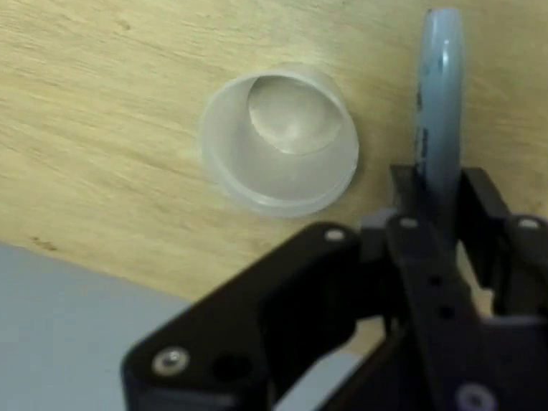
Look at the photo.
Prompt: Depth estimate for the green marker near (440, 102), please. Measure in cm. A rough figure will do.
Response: Approx. 15 cm

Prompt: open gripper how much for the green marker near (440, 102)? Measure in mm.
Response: Approx. 13 mm

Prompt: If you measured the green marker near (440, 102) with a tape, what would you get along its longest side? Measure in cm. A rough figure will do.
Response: Approx. 6 cm

